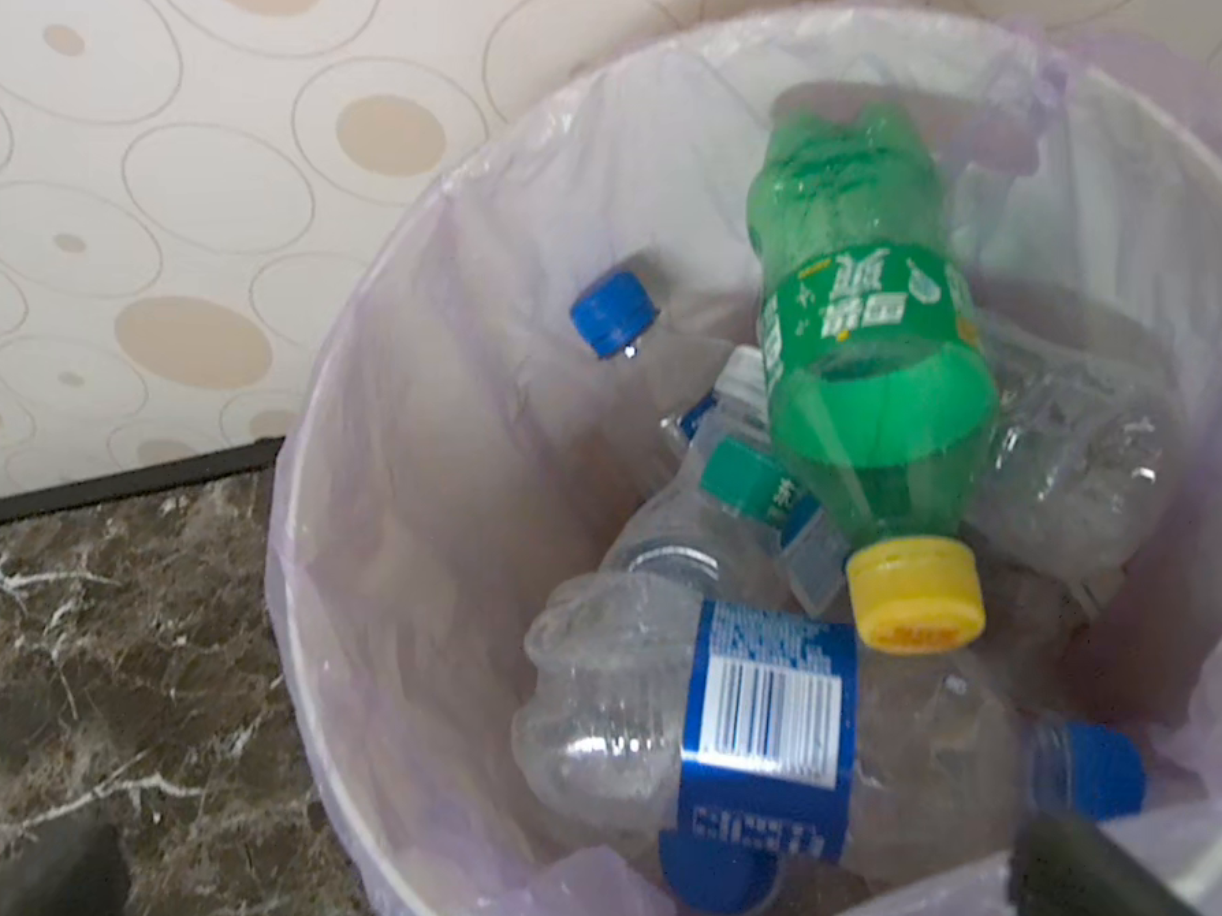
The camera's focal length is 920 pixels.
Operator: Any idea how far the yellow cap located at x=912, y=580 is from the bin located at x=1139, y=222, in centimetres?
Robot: 11.7
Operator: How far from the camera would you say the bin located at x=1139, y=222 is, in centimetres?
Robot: 25.3
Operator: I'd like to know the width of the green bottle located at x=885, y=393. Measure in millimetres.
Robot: 56
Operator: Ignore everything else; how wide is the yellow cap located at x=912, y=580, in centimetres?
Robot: 2.9
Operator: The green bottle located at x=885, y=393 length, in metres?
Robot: 0.148
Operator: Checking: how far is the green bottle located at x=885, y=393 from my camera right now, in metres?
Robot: 0.238
